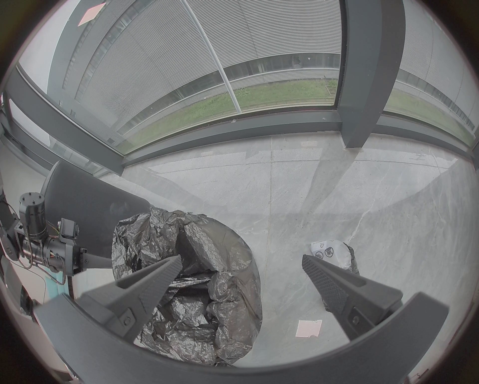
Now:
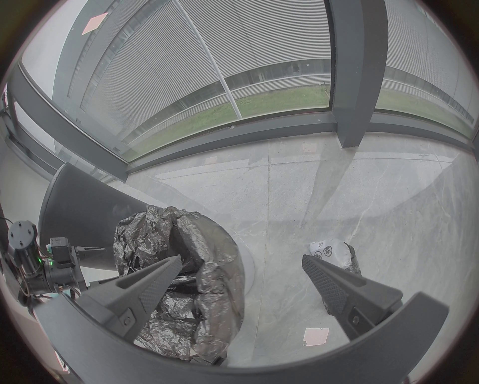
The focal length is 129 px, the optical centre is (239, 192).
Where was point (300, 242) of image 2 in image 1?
[302, 241]
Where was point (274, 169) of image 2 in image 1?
[276, 166]
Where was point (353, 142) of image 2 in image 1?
[357, 143]
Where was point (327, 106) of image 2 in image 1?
[332, 104]
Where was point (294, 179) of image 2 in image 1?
[297, 177]
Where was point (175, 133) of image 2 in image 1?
[172, 125]
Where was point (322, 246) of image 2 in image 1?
[323, 246]
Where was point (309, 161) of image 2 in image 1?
[312, 160]
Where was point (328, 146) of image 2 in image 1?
[332, 145]
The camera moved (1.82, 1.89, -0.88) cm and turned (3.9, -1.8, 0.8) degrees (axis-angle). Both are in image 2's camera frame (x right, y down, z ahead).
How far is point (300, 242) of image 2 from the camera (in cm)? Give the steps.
Same point in image 1: (302, 241)
Lens distortion: too large to triangulate
Depth ≈ 30.4 cm
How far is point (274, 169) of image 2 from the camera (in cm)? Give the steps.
Same point in image 1: (276, 166)
Lens distortion: small
With the camera's turn undone = (276, 166) rotated by (-3.9, 1.8, -0.8) degrees = (280, 174)
Disparity in x = 280 − 274 = 6 px, too small to triangulate
Depth ≈ 41.4 cm
